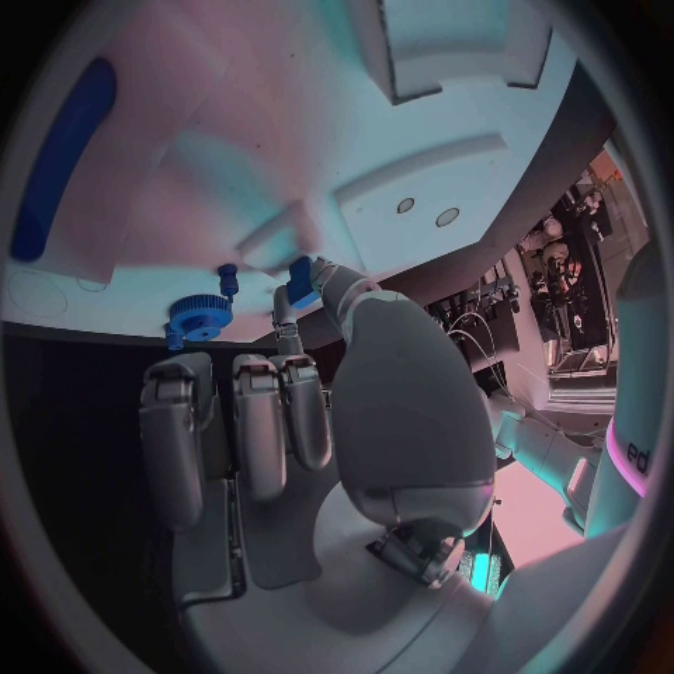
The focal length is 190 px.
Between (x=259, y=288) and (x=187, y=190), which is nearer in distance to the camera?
(x=187, y=190)

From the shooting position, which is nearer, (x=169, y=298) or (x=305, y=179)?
(x=305, y=179)

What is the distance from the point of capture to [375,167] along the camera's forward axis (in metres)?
0.084

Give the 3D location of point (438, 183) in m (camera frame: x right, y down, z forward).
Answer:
(0.065, -0.075, 0.090)

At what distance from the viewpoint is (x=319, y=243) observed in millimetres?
123

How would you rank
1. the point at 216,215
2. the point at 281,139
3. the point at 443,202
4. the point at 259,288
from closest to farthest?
the point at 281,139, the point at 216,215, the point at 443,202, the point at 259,288

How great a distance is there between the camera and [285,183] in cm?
8.0

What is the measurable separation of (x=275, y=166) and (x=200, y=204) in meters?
0.040

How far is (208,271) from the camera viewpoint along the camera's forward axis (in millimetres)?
118

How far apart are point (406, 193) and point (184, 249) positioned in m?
0.135

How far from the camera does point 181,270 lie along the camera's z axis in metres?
0.103

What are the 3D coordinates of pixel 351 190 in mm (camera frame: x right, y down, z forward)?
(11, -65, 92)

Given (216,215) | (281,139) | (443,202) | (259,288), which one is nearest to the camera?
(281,139)

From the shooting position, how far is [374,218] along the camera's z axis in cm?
11.1

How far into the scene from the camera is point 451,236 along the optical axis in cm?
15.8

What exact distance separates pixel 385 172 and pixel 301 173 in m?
0.045

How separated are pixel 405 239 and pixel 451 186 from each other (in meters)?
0.056

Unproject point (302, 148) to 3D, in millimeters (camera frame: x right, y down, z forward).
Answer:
(-13, -66, 66)

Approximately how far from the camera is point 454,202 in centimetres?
10.8

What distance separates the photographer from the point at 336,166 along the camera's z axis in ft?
0.260

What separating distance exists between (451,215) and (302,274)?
12.4cm

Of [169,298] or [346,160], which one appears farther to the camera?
[169,298]
